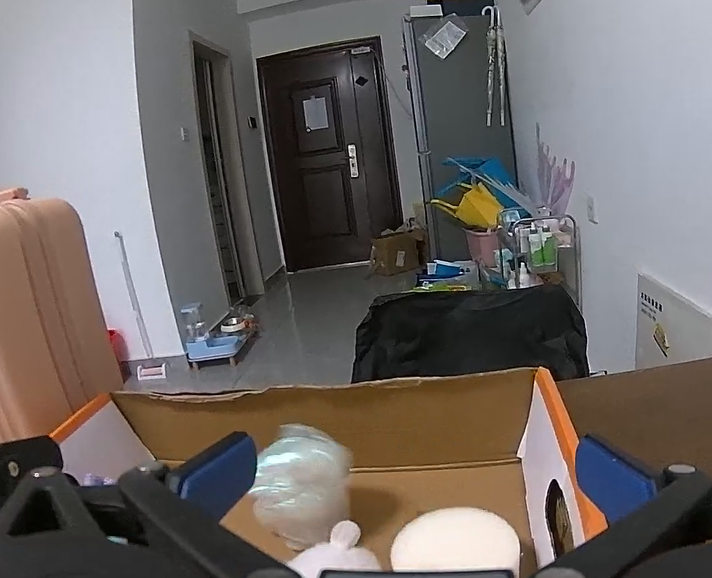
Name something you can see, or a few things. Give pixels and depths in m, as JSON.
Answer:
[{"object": "round cream sponge", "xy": [457, 545], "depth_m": 0.195}, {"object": "small pink plush", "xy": [338, 552], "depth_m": 0.190}]

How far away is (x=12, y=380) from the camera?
302mm

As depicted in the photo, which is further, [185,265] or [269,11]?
[269,11]

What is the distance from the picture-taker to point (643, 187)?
110.3 cm

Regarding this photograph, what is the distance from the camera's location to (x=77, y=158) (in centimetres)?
241.8

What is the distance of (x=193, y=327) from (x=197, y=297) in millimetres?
276

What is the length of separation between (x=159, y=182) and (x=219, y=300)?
101.2 centimetres

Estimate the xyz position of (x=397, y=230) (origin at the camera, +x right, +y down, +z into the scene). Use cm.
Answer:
(35.7, -50.8, 427.3)

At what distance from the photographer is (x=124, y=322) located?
8.759 ft

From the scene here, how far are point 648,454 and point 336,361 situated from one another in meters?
2.314

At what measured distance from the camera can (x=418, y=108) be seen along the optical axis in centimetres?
264.7

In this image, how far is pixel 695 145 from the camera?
2.669 feet

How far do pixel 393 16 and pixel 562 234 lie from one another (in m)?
3.302

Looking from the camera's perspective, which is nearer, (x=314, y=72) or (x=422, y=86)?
(x=422, y=86)

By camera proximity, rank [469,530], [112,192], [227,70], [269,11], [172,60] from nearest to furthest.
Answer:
[469,530] → [112,192] → [172,60] → [227,70] → [269,11]

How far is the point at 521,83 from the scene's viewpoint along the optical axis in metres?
2.239

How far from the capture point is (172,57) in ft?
8.964

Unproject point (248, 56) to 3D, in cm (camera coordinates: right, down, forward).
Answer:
(-105.8, -219.0, 421.4)
